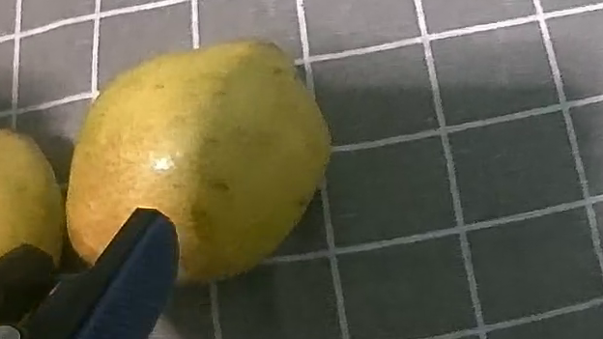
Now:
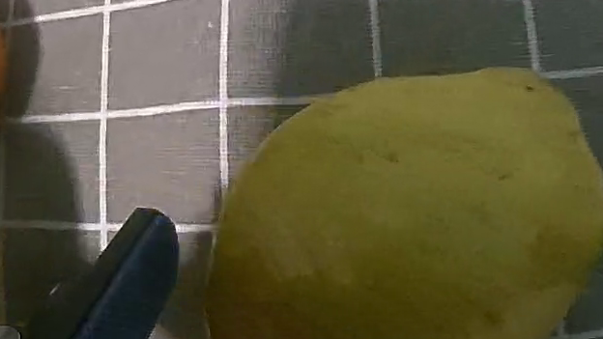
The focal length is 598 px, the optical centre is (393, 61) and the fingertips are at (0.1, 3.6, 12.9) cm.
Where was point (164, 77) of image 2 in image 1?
[54, 81]
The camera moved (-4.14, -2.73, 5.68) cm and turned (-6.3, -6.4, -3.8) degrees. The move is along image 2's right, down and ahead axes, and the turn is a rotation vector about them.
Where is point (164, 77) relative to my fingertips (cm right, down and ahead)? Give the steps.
Same point in image 1: (54, 81)
Lens distortion: significant, but it mostly cancels in the depth
Corrected for the turn = (54, 81) rotated by (6.3, 6.4, 3.8) degrees = (138, -3)
Shift in y = -3 - 77 = -80 px
Pixels from centre = -3 - 61 = -64 px
Depth = (focal length * move down - pixels from centre * move ahead) / shift = (598 * (-2.73) - (-64) * 5.68) / (-80) = (-1632.54 - (-363.52)) / (-80) = -1269.02 / (-80) = 15.9 cm
Right of the camera ≈ -6.4 cm
Down from the camera ≈ 0.5 cm
From the fingertips = (right, down, depth) - fingertips = (-6.4, 0.5, 15.9) - (0.1, 3.6, 12.9) = (-6.5, -3.1, 3.0) cm
Would the fingertips close on that exact spot? no
